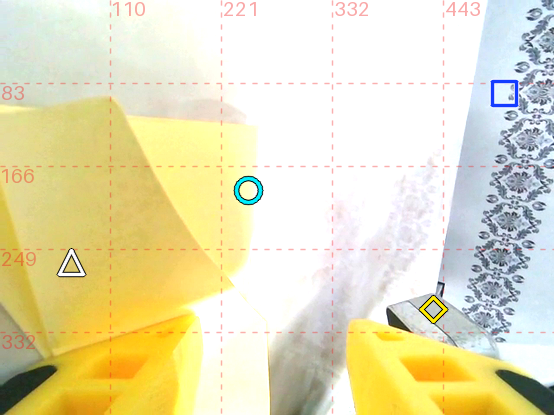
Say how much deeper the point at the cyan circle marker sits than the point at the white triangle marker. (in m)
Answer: 0.040
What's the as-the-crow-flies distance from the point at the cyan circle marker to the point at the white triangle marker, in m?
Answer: 0.055
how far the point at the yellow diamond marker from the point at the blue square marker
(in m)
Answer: 0.432
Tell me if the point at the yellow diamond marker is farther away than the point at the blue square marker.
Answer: No
